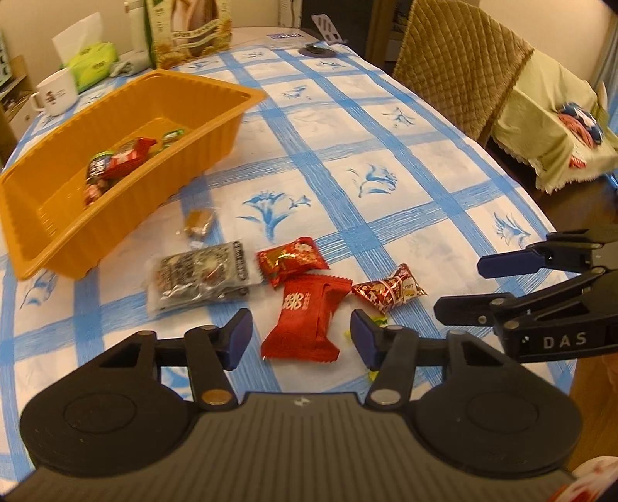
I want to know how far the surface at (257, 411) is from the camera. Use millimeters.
approximately 55 mm
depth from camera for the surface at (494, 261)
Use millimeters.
approximately 187 mm
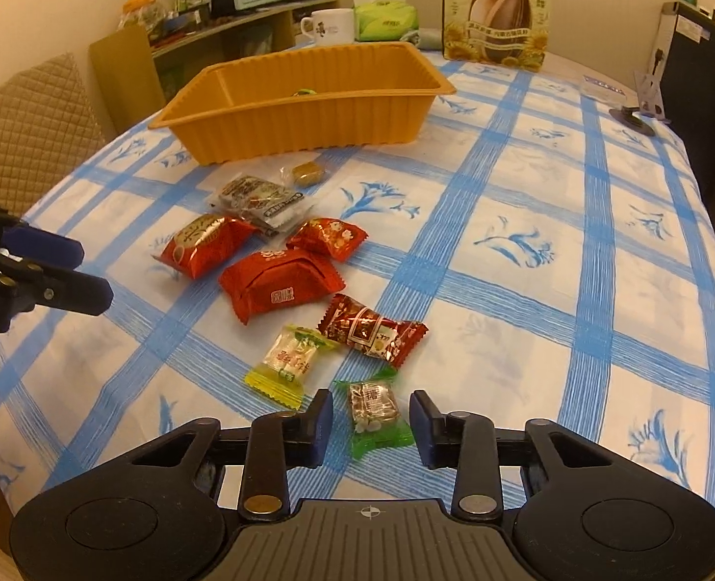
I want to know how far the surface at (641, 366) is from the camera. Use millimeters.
approximately 171 mm
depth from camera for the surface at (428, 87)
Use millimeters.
approximately 307 mm
